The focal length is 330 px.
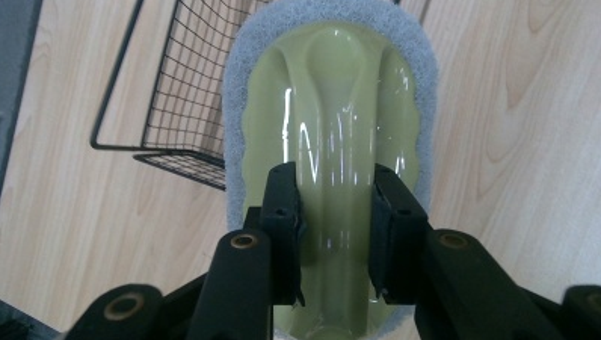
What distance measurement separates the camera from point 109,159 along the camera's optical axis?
13.18 inches

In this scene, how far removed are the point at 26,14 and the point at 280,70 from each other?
1.48 metres

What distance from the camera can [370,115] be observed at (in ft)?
0.29

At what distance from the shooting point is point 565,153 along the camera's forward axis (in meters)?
0.24

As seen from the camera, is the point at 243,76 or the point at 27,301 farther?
the point at 27,301

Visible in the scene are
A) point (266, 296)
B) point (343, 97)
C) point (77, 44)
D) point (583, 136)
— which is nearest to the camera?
point (266, 296)

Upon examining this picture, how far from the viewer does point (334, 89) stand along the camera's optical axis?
0.09 meters

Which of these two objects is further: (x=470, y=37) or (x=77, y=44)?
(x=77, y=44)

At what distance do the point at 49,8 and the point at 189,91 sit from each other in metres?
0.20

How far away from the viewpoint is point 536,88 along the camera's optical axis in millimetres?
243

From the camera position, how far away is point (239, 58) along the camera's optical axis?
121mm

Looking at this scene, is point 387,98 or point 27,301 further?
point 27,301

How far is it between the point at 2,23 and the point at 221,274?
159.9 cm

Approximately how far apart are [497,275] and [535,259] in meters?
0.23

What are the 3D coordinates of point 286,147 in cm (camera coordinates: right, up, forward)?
(-0.4, 0.7, 10.1)

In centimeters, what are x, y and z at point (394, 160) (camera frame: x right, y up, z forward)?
(3.2, 0.3, 11.0)

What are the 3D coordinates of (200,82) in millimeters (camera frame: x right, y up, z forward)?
(-95, 83, 305)

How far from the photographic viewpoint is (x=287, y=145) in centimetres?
10.0

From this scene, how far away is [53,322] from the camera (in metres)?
0.36

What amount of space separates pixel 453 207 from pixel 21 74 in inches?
57.41

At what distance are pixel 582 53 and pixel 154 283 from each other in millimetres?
410

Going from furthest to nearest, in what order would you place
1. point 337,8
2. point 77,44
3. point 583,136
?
point 77,44 → point 583,136 → point 337,8

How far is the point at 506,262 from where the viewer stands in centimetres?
25.1
